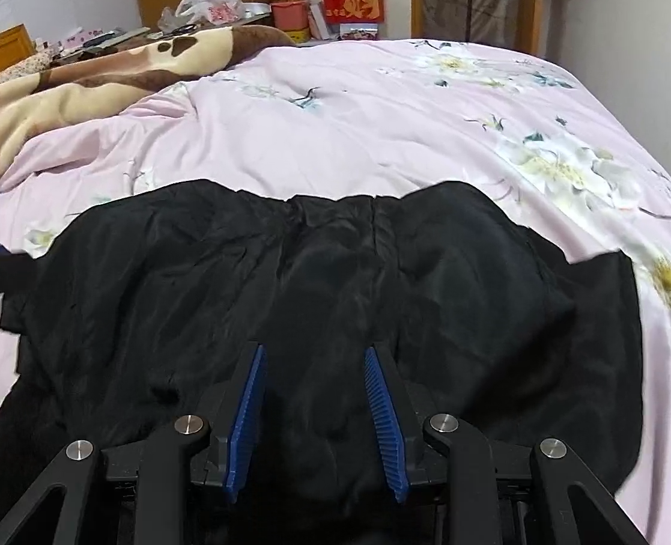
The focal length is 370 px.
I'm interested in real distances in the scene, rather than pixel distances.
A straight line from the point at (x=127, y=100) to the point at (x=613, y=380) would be 94.1 cm long.
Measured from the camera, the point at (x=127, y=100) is 68.7 cm away.
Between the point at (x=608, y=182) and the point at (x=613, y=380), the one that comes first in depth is the point at (x=613, y=380).
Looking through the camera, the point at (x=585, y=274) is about 19.5 cm away.
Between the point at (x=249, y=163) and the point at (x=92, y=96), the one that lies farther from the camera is the point at (x=92, y=96).
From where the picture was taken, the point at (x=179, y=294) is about 18.6 cm away.
